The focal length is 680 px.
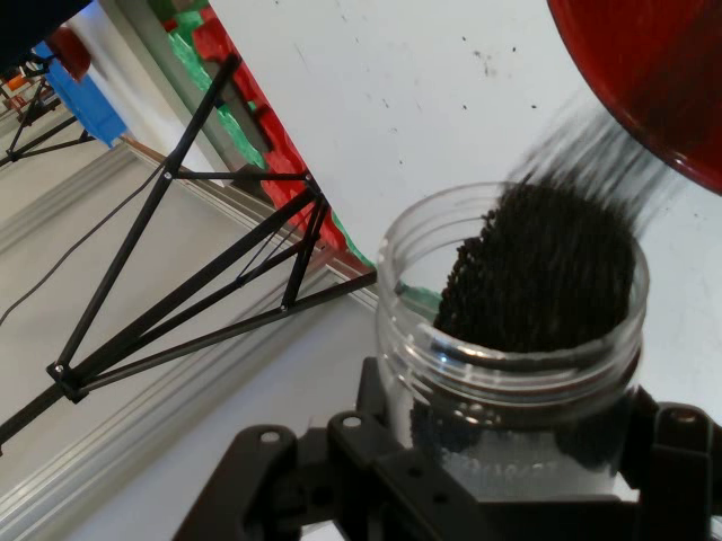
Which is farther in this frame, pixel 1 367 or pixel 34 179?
pixel 34 179

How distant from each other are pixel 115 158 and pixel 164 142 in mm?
1122

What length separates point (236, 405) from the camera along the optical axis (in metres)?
1.103

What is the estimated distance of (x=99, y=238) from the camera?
2077 millimetres

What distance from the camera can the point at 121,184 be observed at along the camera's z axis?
2.388 metres

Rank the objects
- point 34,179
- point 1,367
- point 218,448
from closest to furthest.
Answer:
point 218,448, point 1,367, point 34,179

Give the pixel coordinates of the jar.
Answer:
(514, 337)

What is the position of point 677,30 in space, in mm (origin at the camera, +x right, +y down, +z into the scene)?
(110, -84, 239)

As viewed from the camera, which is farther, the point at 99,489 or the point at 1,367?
the point at 1,367

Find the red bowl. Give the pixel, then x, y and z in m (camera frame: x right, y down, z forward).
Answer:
(667,80), at (0.107, -0.067, 0.241)

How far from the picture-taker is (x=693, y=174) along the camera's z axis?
237mm

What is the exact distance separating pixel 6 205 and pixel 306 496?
2710 millimetres

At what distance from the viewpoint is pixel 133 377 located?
1.164 metres

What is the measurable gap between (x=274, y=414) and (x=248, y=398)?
7.8 cm

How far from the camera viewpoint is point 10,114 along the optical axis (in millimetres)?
3007

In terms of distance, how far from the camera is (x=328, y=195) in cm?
81.7

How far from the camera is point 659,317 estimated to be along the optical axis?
16.93 inches

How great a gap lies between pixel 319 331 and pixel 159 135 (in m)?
0.685

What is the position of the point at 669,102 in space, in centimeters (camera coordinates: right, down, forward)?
(10.8, -5.9, 24.1)
